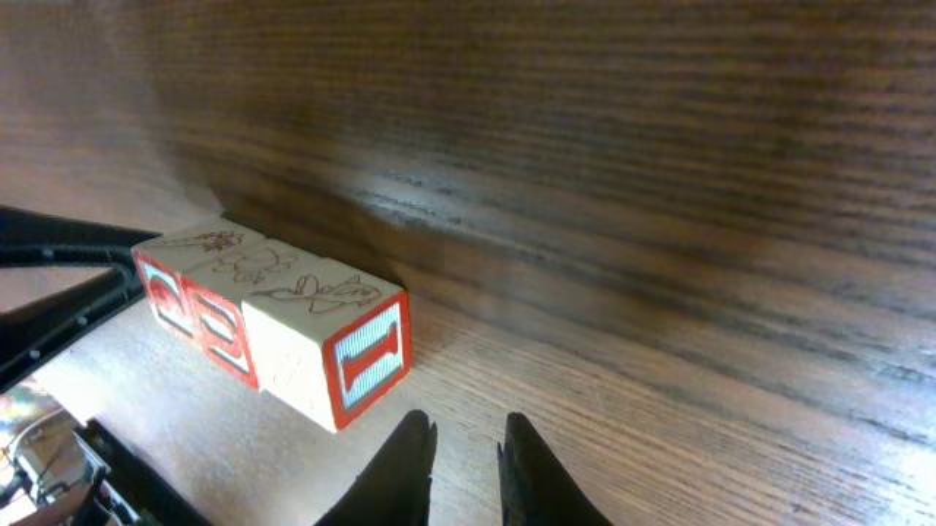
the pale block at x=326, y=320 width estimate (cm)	4.3
